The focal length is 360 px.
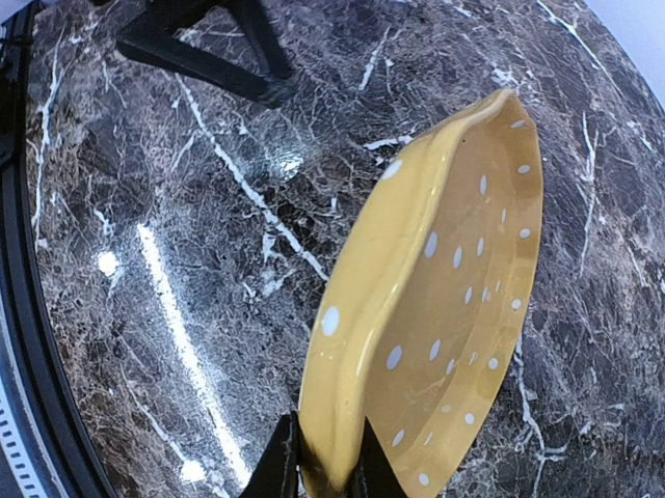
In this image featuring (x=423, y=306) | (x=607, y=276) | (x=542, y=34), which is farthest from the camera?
(x=542, y=34)

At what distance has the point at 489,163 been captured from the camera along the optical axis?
141 mm

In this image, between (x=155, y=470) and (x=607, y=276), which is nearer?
(x=155, y=470)

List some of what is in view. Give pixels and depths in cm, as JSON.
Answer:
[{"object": "yellow dotted plate", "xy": [447, 311], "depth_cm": 14.0}]

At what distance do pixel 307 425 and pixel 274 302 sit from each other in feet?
0.54

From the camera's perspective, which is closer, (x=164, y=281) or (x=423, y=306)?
(x=423, y=306)

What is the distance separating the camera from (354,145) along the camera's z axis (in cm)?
26.2

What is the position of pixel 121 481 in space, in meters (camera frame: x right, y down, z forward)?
(-0.162, 0.187, 0.212)

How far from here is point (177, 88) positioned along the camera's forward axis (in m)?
0.27

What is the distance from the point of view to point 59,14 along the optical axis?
308mm

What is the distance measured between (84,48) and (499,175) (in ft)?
1.38

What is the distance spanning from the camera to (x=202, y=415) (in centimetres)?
22.5

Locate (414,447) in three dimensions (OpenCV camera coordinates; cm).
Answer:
(4.6, 9.9, 15.5)

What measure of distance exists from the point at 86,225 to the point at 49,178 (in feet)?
0.25

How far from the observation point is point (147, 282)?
0.24 m

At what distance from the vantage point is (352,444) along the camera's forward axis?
6.9 cm

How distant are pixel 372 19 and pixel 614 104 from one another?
27.9 centimetres

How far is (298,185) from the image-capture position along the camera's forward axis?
10.07 inches
